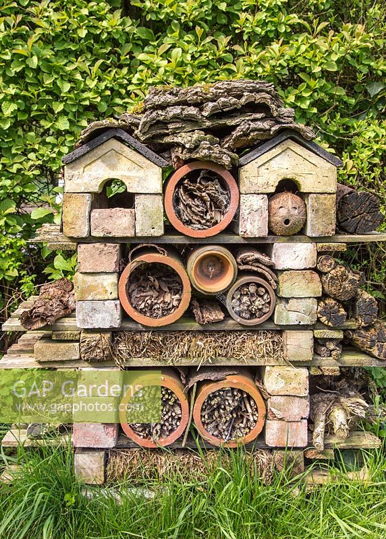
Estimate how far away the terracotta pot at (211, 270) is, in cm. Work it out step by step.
Edges: (186, 269), (237, 269)
Actual size ≈ 28.7 cm
Size in pixels = 237 - 186 = 51 px
Focal length ≈ 440 px
Distance from the camera = focal length * actual size / size in pixels = 440 * 28.7 / 51 = 247.6 cm
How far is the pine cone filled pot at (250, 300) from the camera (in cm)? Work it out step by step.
Edges: (250, 275), (250, 326)
Actual size ≈ 29.2 cm
Size in pixels = 326 - 275 = 51 px
Distance from the camera = focal length * actual size / size in pixels = 440 * 29.2 / 51 = 251.9 cm
